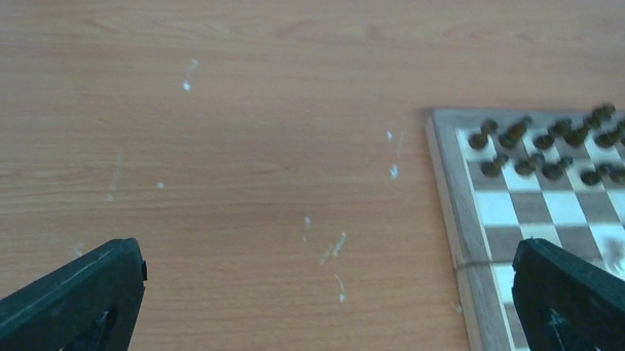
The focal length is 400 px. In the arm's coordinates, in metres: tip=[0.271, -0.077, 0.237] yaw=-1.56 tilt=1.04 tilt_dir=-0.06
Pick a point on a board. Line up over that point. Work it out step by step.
Board: pixel (489, 212)
Going straight down, the gripper lands at: (293, 349)
Error right in the image ~ 0.156 m
Error up in the image ~ 0.097 m
Image right, in the arm's axes = (cos(yaw), sin(yaw)) = (cos(-1.56), sin(-1.56)) = (0.011, -1.000)
Image up, in the arm's axes = (-sin(yaw), cos(yaw)) = (1.000, 0.011)
Move = error right * image right + error up * image up = 0.156 * (0.011, -1.000) + 0.097 * (1.000, 0.011) = (0.099, -0.155) m
Goal = tip + move = (0.271, -0.077) + (0.099, -0.155) = (0.370, -0.232) m
Length of the move = sqrt(0.099**2 + (-0.155)**2) = 0.184 m
Lined up before moving (within 0.02 m)? 0.184 >= 0.02, so no
